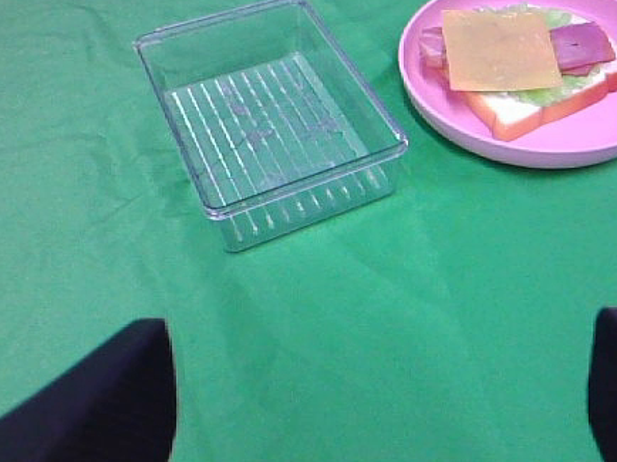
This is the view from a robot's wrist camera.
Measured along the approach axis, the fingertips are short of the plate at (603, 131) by 386 millimetres.
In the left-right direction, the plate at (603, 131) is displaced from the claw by 169 millimetres right.
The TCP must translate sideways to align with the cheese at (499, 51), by 97 millimetres right.
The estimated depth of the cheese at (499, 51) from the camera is 527 millimetres.
